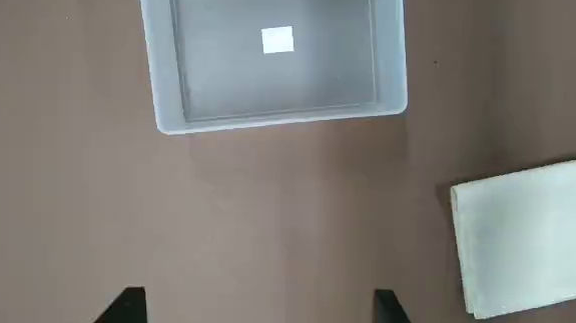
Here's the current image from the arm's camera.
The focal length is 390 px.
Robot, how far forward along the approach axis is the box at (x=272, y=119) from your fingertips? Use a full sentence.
Along the tool axis, the box at (x=272, y=119) sits beyond the tool tip by 39.6cm.
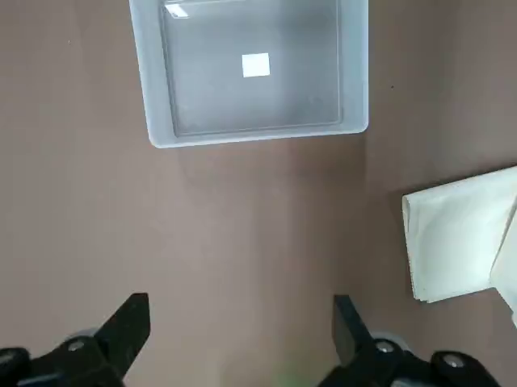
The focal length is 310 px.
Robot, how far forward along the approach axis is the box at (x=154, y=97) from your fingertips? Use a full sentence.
Along the tool axis, the box at (x=154, y=97) sits beyond the tool tip by 35.0cm.
